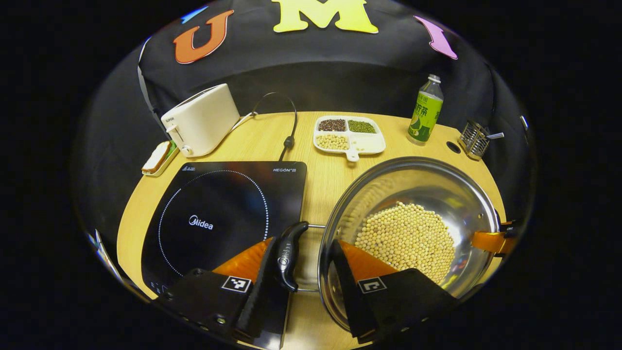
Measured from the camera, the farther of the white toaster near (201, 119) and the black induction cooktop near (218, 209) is the white toaster.
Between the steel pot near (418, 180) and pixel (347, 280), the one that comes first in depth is pixel (347, 280).
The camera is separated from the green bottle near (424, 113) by 204 millimetres.
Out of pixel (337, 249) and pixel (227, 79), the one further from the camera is pixel (227, 79).
